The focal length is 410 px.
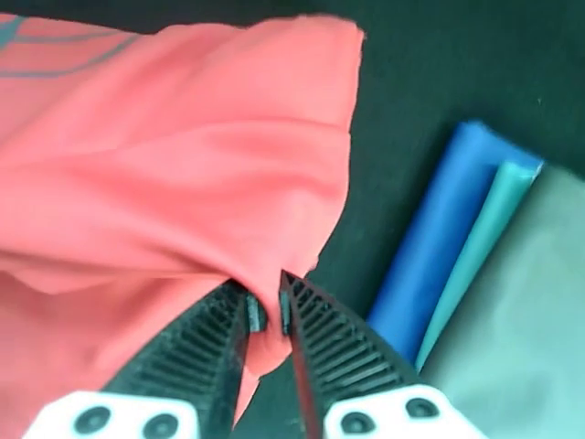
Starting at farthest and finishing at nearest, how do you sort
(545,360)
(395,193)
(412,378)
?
(395,193)
(545,360)
(412,378)

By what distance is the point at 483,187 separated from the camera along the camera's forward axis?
0.700 ft

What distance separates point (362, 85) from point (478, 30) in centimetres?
6.6

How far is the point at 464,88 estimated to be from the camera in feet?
0.73

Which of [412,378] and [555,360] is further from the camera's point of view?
[555,360]

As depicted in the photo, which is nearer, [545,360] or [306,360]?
[306,360]

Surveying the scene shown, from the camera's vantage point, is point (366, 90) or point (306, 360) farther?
point (366, 90)

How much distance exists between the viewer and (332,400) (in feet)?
0.27

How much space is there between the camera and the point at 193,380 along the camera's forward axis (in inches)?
3.36

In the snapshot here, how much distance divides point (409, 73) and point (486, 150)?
0.184ft

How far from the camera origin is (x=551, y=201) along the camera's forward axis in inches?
7.12

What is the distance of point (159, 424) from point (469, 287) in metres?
0.15

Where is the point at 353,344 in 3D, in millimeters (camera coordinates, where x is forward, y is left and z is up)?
(96, -15, -30)

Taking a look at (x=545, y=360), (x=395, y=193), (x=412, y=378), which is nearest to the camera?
(x=412, y=378)

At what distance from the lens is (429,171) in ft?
0.74

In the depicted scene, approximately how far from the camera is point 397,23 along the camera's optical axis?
21.4cm

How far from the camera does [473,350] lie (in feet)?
0.58

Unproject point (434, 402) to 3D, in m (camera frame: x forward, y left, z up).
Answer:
(0.077, -0.027, -0.035)

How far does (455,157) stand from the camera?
0.705ft

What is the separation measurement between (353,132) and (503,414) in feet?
0.48

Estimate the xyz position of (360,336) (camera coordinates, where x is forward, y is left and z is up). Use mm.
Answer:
(98, -17, -29)

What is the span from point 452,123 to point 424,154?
0.02 metres

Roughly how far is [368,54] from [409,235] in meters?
0.10
